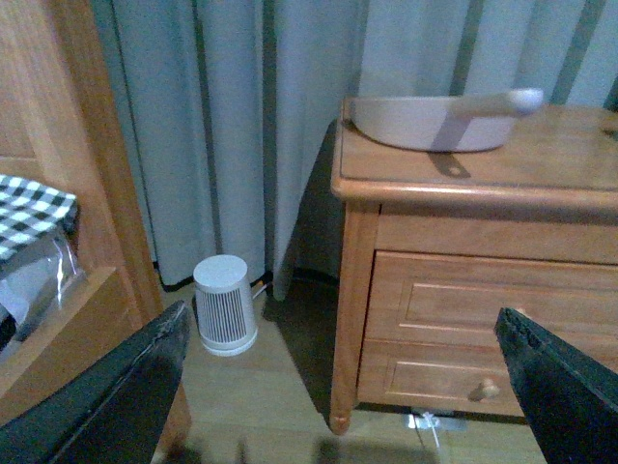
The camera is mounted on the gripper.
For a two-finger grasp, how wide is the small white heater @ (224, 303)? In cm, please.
I'd estimate 11.4 cm.
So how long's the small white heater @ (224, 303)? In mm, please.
Looks like 214 mm.
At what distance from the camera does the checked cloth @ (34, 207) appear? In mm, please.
It's roughly 377 mm from the lens.
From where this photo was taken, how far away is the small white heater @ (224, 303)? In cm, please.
Somewhere near 77.4 cm.
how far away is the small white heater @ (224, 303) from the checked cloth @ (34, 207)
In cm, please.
Close to 44.0 cm.
